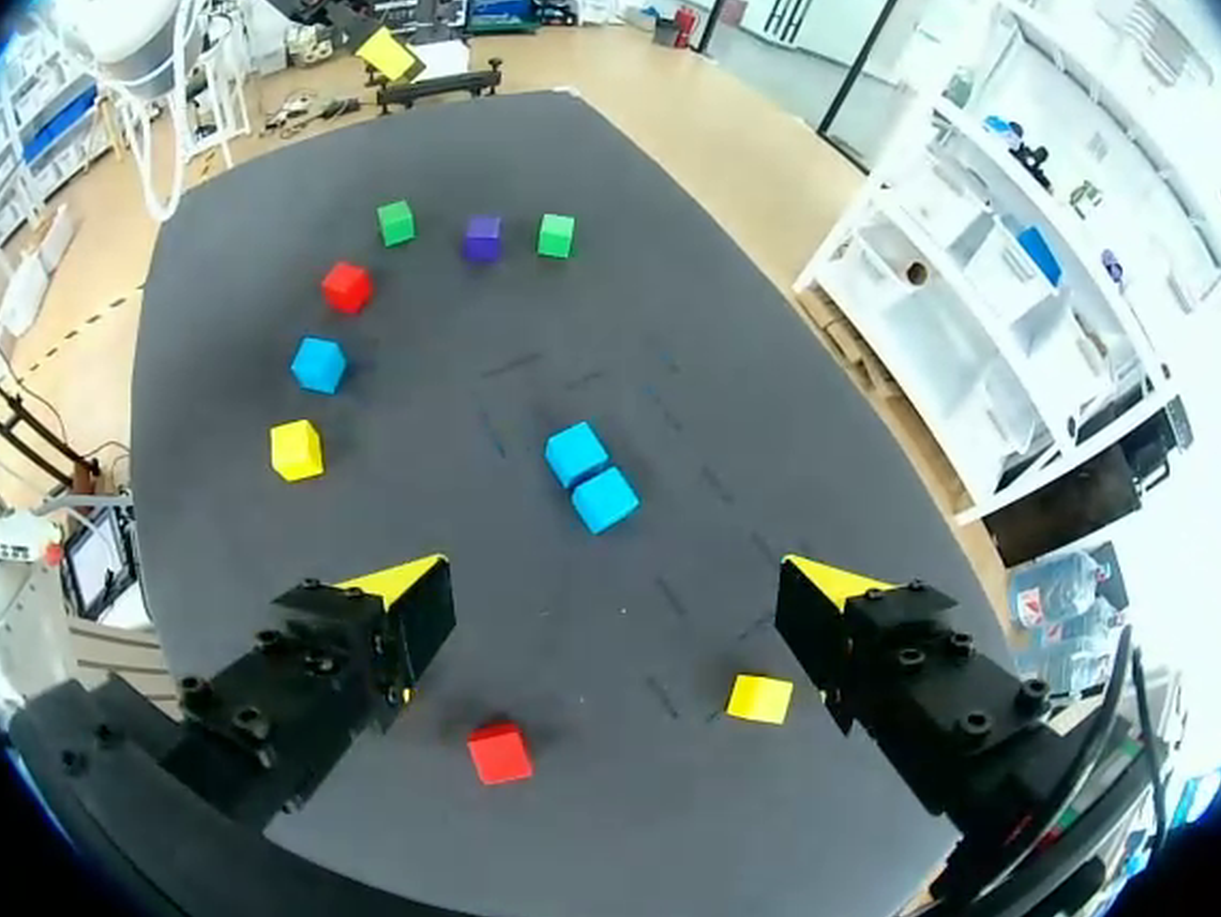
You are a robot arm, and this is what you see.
Q: If the lens is focused on the green cube at pixel 558,228, should I tell the photographer to turn the focus farther or nearer to sharpen the light-blue cube at pixel 320,365?
A: Nearer.
Q: Trimming one side off the image so that the light-blue cube at pixel 320,365 is cut out, which side goes, the right or left?
A: Left.
Q: Cutting a taut straight cable from the camera to each object, which object, the green cube at pixel 558,228 or the light-blue cube at pixel 320,365, gets the longer cable?
A: The green cube.
Q: Turn the image a quarter turn counterclockwise. Which of the green cube at pixel 558,228 or the light blue cube at pixel 577,453 would then be further right?
A: The light blue cube.
Q: If a marble started at the light-blue cube at pixel 320,365 and rolled straight toward the right edge of the photo, would it cross the photo's centre line?
A: Yes.
